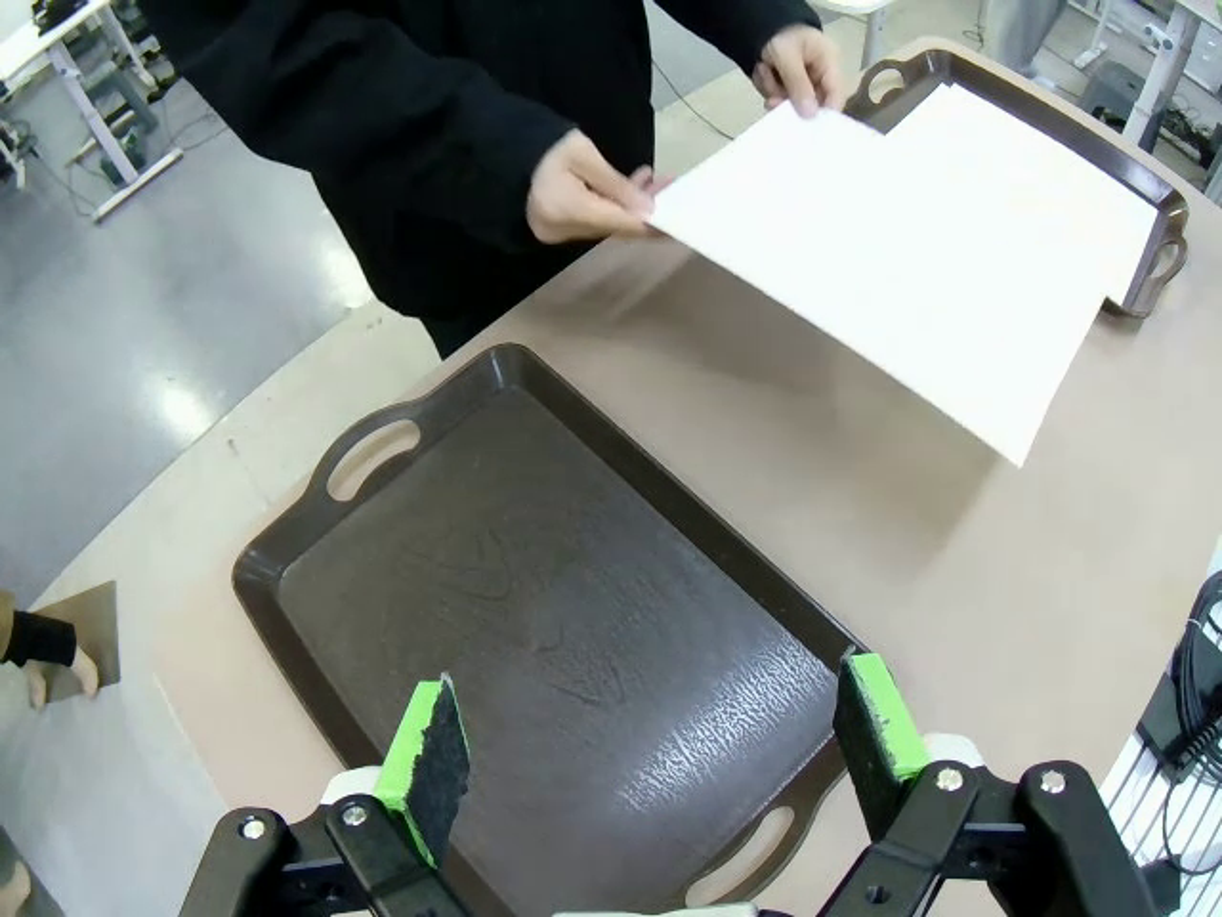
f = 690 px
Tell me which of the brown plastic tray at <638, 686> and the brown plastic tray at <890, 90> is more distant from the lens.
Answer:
The brown plastic tray at <890, 90>
